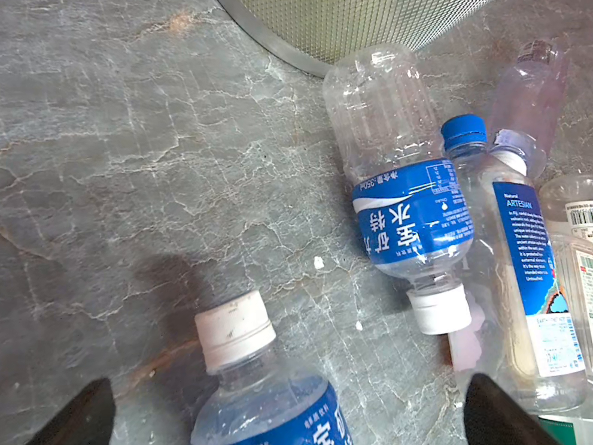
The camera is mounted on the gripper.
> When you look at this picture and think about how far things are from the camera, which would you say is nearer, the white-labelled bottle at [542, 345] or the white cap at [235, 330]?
the white cap
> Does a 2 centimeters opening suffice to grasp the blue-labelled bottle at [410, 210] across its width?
no
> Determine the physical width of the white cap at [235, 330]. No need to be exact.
~3 centimeters
